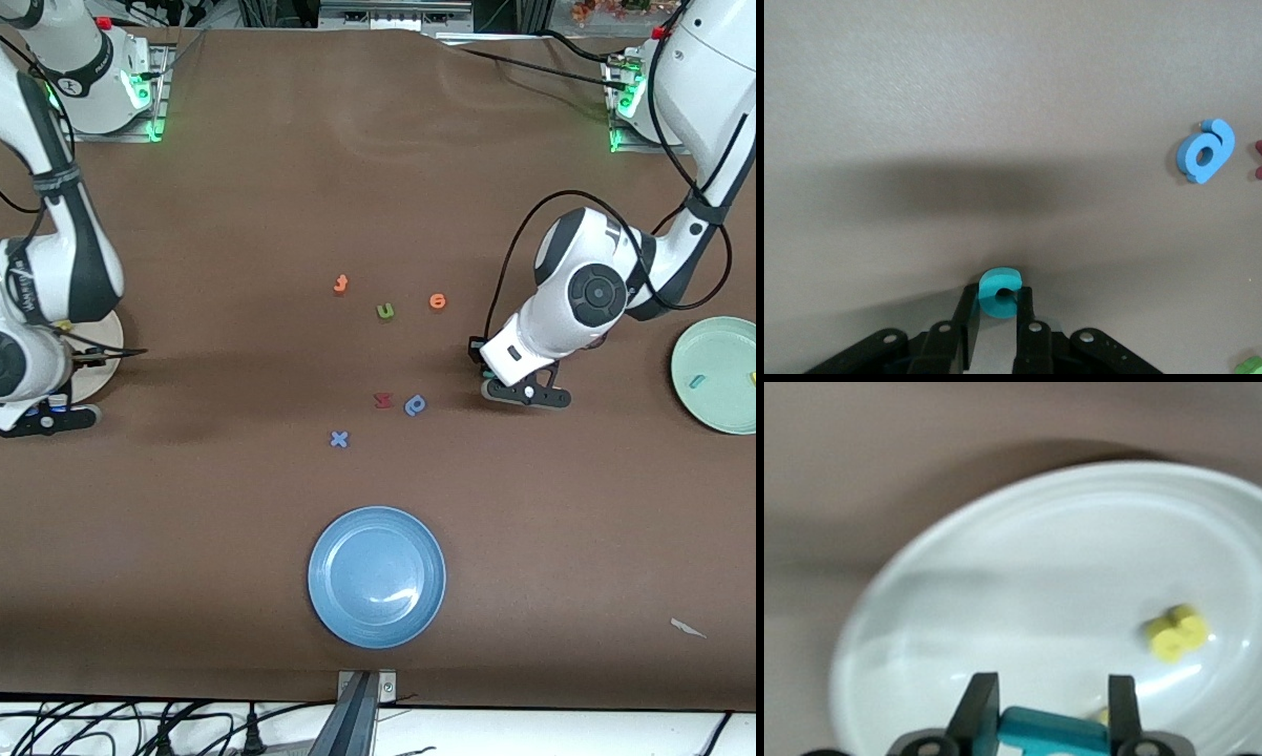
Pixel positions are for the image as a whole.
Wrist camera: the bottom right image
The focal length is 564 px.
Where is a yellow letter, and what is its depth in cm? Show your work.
Pixel: (1178, 631)
Endpoints: (1150, 650), (1201, 617)
Size in pixels = sqrt((1201 - 1150)^2 + (650 - 617)^2) = 61 px
Real size ≈ 2.5 cm
Distance = focal length * real size / size in pixels = 564 * 2.5 / 61 = 23.1 cm
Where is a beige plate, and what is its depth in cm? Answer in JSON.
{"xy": [989, 589], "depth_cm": 21.1}
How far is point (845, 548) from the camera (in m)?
0.197
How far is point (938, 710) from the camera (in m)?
0.232
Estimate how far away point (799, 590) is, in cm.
20.1
